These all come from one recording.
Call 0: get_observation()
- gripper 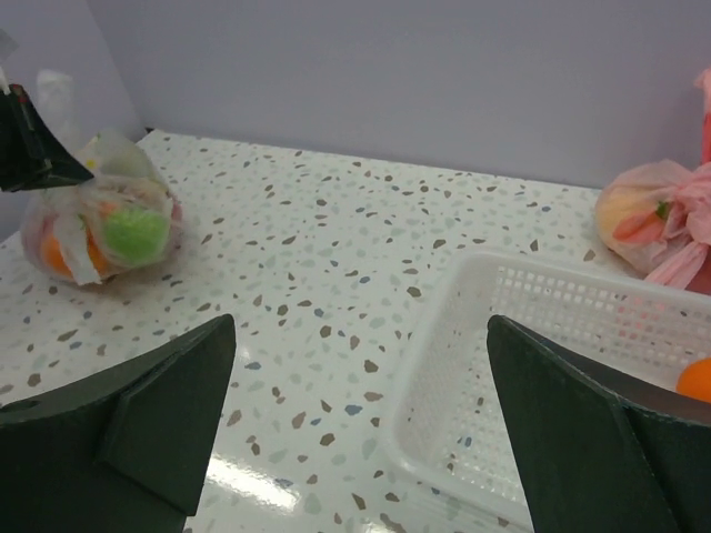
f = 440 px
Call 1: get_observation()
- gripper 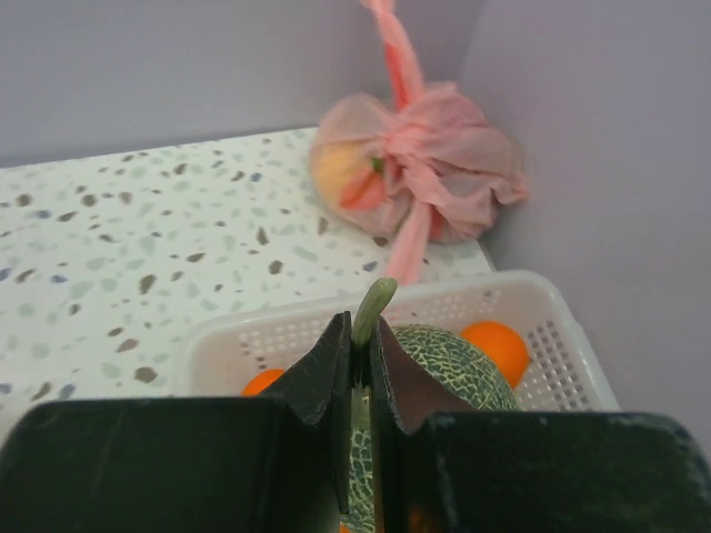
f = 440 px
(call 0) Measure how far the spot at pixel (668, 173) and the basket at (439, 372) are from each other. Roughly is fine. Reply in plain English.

From the spot at pixel (668, 173) to the basket at (439, 372) it is 39 cm.

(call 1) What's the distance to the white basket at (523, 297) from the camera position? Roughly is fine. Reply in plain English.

The photo places the white basket at (523, 297) at a depth of 42 cm.

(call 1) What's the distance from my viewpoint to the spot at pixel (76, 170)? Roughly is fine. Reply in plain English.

The camera is separated from the spot at pixel (76, 170) by 53 cm.

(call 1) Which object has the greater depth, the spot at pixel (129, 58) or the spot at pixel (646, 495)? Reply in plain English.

Between the spot at pixel (129, 58) and the spot at pixel (646, 495), the one lying at greater depth is the spot at pixel (129, 58).

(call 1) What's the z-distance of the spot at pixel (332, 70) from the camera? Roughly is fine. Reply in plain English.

Along the camera's viewing axis, the spot at pixel (332, 70) is 55 cm out.

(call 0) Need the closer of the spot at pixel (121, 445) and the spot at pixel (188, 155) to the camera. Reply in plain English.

Of the spot at pixel (121, 445) and the spot at pixel (188, 155), the camera is closer to the spot at pixel (121, 445).

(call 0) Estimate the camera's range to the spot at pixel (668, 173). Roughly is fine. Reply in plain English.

From the lens, the spot at pixel (668, 173) is about 54 cm away.

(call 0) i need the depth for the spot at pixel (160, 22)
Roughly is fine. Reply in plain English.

From where the picture was taken, the spot at pixel (160, 22) is about 81 cm away.

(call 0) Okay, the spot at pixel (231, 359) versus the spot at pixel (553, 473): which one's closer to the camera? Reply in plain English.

In the comparison between the spot at pixel (231, 359) and the spot at pixel (553, 473), the closer to the camera is the spot at pixel (553, 473).

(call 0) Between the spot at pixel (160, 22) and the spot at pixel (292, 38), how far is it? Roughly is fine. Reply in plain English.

The distance of the spot at pixel (292, 38) from the spot at pixel (160, 22) is about 28 cm.

